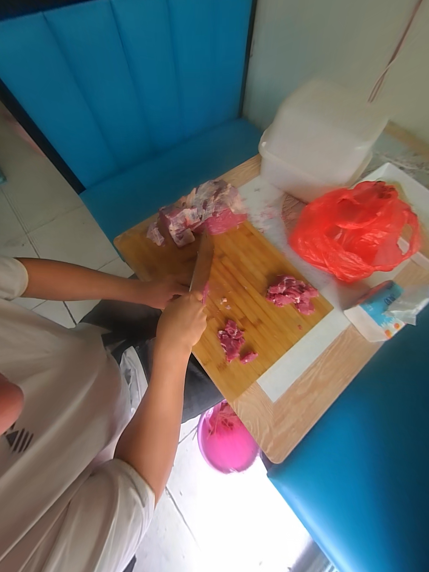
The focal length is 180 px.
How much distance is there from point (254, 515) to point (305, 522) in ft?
1.99

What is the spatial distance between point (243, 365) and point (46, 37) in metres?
1.34

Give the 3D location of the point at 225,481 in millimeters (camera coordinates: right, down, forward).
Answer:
(62, 1092, 1032)

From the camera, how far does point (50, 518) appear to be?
15.2 cm

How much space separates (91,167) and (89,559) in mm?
1497

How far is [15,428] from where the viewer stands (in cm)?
18.5

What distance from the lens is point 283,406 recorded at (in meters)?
0.42

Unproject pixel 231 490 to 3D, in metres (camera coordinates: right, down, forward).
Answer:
(0.098, 1.144, 1.034)

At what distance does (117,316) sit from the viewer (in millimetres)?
572

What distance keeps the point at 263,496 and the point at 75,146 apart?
224.9 cm

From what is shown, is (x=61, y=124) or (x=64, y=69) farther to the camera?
(x=61, y=124)

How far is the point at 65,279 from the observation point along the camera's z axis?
0.38m

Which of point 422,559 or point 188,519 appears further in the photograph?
point 188,519

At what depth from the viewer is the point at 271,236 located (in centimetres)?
57.6

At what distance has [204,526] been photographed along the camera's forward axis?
0.91 m

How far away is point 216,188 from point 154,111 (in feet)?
3.14

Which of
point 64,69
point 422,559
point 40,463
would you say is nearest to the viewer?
point 40,463

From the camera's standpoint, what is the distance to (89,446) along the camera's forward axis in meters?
0.22

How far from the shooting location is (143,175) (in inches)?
48.75

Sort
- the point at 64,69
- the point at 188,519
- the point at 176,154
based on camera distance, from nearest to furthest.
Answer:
the point at 64,69 → the point at 188,519 → the point at 176,154

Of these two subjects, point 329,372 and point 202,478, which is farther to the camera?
point 202,478

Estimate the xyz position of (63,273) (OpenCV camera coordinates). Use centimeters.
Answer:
(-31.0, -2.6, 37.7)

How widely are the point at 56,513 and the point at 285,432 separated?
412 mm
